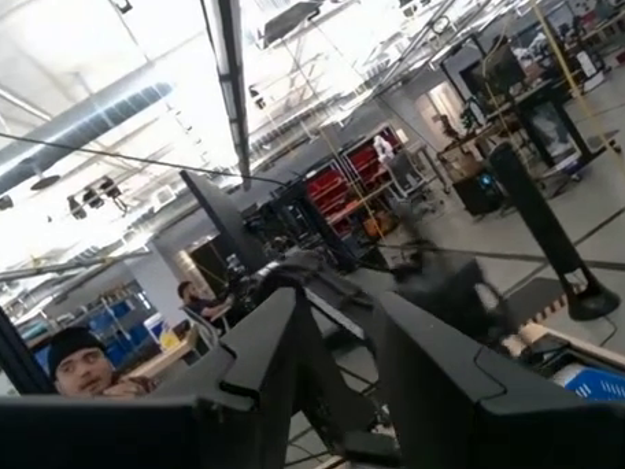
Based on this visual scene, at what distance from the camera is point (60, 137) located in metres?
3.130

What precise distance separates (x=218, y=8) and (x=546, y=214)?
1.911 metres

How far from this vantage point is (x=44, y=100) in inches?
122.97

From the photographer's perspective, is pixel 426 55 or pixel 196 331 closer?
pixel 196 331

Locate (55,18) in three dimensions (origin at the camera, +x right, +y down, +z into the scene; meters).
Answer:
(-1.527, -1.281, 2.531)

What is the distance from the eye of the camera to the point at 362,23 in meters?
4.394

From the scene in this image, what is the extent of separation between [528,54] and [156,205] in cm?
387.0

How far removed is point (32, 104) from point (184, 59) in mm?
1142

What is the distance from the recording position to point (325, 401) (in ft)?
2.295

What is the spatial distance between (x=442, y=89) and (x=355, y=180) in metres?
1.293

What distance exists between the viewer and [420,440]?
0.250 ft

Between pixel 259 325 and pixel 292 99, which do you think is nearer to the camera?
pixel 259 325

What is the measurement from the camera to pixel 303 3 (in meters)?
3.288

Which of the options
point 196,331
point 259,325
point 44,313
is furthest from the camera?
point 44,313

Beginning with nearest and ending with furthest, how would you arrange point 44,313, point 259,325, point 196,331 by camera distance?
point 259,325 < point 196,331 < point 44,313

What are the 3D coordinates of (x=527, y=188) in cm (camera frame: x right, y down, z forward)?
(108.5, -23.3, 227.0)

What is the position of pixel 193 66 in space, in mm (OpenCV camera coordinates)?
(-902, -1274, 3303)

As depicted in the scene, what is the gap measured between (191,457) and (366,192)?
4.701 metres

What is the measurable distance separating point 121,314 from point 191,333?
2229 mm

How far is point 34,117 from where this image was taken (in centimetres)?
320.5

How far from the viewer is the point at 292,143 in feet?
15.113

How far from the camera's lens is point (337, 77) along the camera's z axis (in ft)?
14.872

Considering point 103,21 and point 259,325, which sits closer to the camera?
point 259,325
